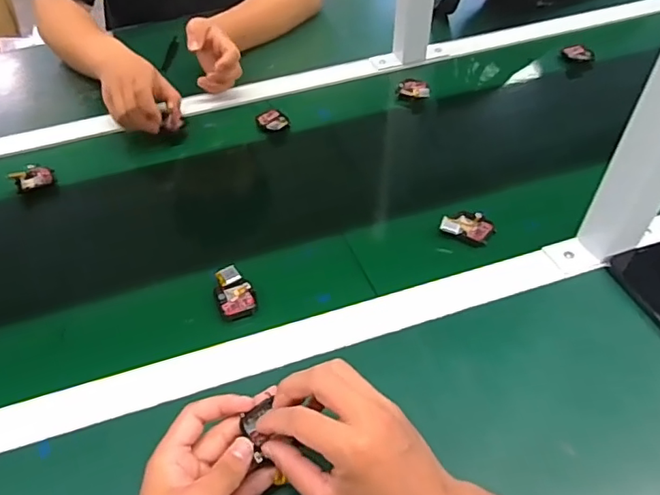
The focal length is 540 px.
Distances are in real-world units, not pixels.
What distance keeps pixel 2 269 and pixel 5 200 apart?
105 mm

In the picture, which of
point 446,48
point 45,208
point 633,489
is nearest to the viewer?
point 633,489

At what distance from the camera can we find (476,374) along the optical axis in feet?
1.56

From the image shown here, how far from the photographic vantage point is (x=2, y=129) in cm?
84.1

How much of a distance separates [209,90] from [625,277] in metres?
0.55

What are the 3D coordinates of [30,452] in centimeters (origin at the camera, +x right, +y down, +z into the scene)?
(-23.9, 16.3, 41.2)

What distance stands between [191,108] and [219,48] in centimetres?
9.2

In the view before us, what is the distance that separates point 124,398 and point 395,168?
645 millimetres

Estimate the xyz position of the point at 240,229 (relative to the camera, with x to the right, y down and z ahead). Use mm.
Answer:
(-149, -29, 877)

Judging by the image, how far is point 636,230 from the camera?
1.738 ft

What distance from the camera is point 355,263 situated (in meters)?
0.55

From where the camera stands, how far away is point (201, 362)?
1.609 feet

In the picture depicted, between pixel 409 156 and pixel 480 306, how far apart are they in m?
0.49

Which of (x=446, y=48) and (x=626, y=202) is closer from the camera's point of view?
(x=626, y=202)

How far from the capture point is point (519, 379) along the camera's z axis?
1.537 feet

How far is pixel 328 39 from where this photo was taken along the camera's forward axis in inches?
36.61

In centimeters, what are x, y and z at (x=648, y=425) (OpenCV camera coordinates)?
(24.5, 13.9, 43.9)

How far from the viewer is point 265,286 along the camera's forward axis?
52.6 cm

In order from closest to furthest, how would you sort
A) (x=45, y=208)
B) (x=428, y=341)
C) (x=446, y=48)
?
(x=428, y=341) → (x=45, y=208) → (x=446, y=48)

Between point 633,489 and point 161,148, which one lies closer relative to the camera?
point 633,489

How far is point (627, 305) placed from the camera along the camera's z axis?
1.701 feet

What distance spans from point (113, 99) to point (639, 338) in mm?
638

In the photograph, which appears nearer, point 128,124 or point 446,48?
point 128,124
